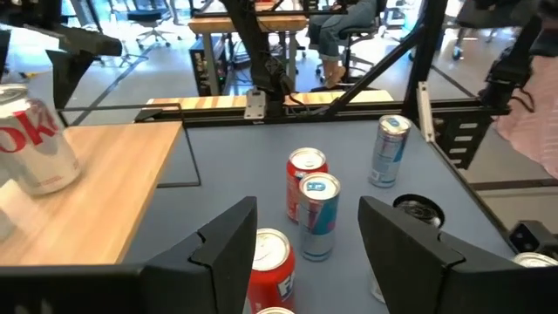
With a barrier placed midway between the red can at (272,276) and the red-and-white can at (37,156), which side of it in the image, left or right, would the arm reach to grab the red-and-white can at (37,156)?
left
If y increases upward from the bottom of the image, is the y of the red can at (272,276) minus the y of the red-and-white can at (37,156) negative or positive?
negative
Nudge the red can at (272,276) a little rightward in the picture: are the red-and-white can at (37,156) and the red can at (272,276) then closer together or further apart?
further apart
Poking the blue-and-silver can at (394,126) so it moves away from the image's vertical centre line: left or right side?
left
Seen through the front of a slide of this image, which side holds the blue-and-silver can at (394,126), right or left?
right
